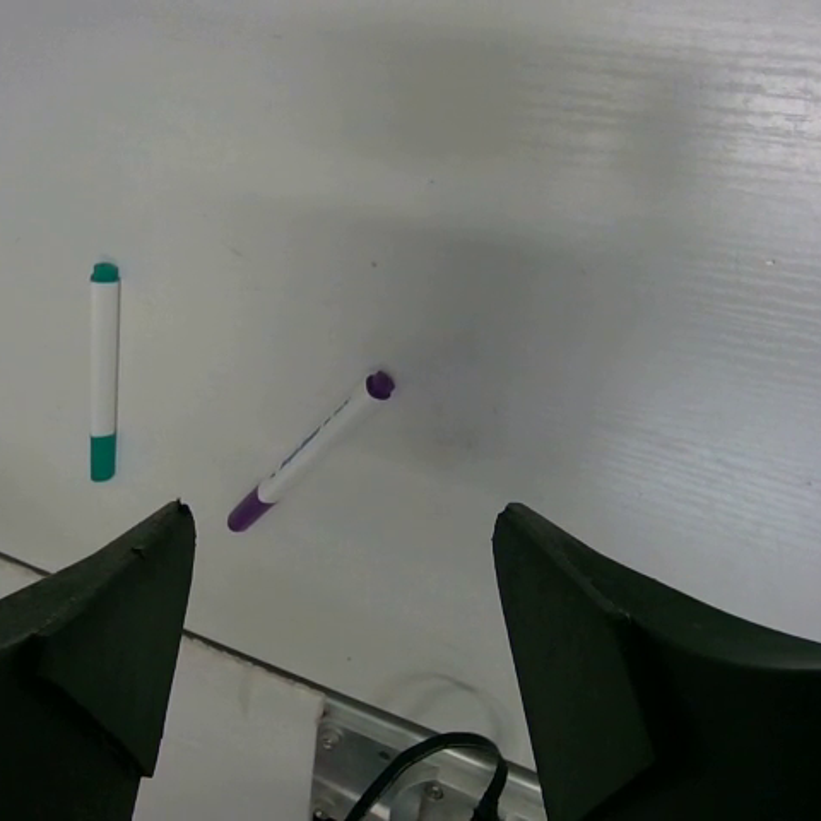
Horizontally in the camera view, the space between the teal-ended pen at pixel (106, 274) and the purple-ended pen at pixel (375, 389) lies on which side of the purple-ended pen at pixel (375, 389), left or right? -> Left
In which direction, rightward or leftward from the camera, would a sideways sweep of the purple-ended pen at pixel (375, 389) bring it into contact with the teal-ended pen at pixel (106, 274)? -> Leftward
